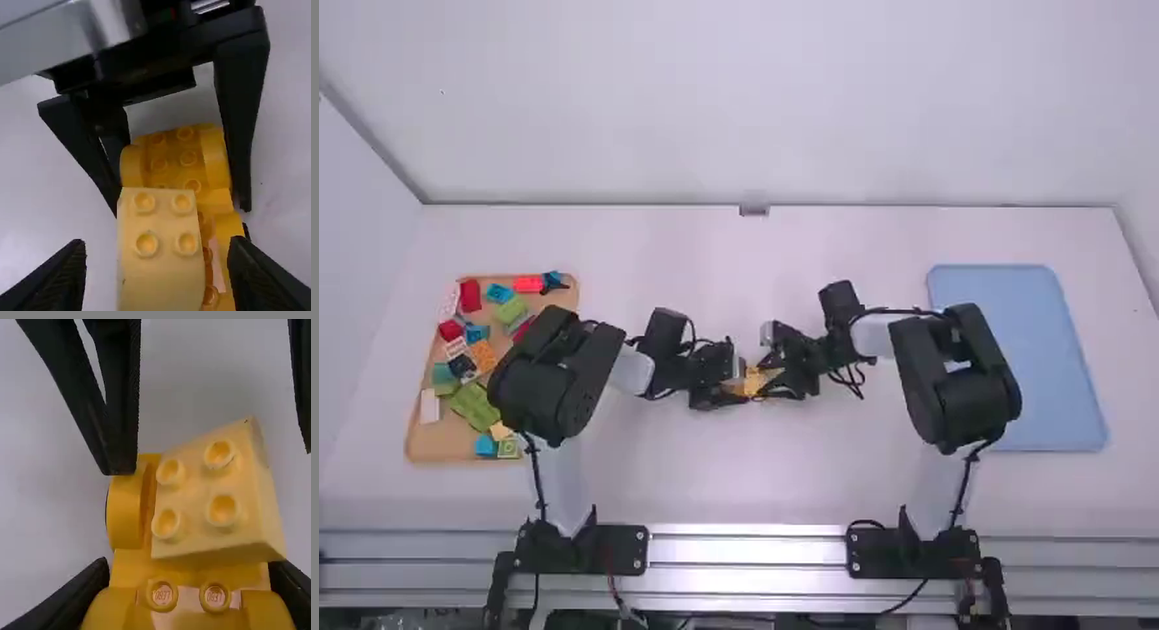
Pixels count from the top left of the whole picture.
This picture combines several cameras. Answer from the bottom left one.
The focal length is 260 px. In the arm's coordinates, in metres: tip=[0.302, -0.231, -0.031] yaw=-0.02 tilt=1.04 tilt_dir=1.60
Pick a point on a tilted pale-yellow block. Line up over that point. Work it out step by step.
Tilted pale-yellow block: pixel (195, 491)
Spot straight below the gripper: (188, 570)
Error right in the picture ≈ 0.006 m
Error up in the picture ≈ 0.012 m
Picture right, in the arm's axes = (cos(yaw), sin(yaw)) = (cos(-0.02), sin(-0.02)) = (1.000, -0.020)
Picture up, in the arm's axes = (-sin(yaw), cos(yaw)) = (0.020, 1.000)
Move = error right × picture right + error up × picture up = 0.006 × (1.000, -0.020) + 0.012 × (0.020, 1.000) = (0.006, 0.012) m
New position = tip + move = (0.302, -0.231) + (0.006, 0.012) = (0.308, -0.219) m
Distance to move = √(0.006² + 0.012²) = 0.013 m
Lined up to begin with (within 0.02 m)? 0.013 < 0.02, so yes
